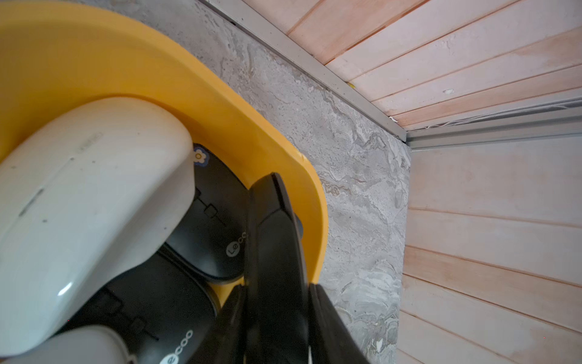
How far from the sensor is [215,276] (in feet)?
0.414

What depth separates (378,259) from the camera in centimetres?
31.8

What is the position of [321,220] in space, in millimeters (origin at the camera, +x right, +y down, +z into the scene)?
(28, 26, 137)

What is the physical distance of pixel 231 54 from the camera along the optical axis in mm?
165

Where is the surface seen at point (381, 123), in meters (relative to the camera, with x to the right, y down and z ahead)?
(0.172, -0.087, 0.342)

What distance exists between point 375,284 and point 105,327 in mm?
330

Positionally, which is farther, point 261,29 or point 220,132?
point 261,29

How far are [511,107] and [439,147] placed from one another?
10.9 centimetres

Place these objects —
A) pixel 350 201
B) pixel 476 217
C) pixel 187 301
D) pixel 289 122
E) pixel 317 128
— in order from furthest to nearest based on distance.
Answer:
pixel 476 217, pixel 350 201, pixel 317 128, pixel 289 122, pixel 187 301

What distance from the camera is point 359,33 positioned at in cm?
21.5

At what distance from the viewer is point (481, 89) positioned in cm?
28.3

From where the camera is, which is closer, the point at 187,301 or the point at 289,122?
the point at 187,301

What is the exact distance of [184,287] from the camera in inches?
4.58

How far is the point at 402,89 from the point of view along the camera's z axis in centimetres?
29.8

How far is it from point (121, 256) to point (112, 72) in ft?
0.241

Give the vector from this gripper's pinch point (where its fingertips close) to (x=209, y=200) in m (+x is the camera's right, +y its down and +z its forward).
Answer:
(-0.044, -0.038, 0.030)

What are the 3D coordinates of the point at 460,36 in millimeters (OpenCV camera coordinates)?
(185, -135, 206)

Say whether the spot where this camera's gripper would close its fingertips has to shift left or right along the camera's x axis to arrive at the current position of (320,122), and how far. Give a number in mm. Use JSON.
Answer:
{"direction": "right", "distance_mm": 46}

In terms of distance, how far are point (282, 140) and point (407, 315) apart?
48.0 centimetres

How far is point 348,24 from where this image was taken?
0.679 feet

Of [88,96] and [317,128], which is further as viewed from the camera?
[317,128]

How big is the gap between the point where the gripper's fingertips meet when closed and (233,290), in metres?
0.022

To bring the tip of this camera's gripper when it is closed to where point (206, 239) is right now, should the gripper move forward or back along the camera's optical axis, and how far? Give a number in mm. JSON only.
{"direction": "forward", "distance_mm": 28}

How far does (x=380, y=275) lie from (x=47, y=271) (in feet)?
1.207

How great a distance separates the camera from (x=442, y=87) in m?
0.285

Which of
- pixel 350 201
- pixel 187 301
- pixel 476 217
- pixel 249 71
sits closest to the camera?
pixel 187 301

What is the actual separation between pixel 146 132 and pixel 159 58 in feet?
0.102
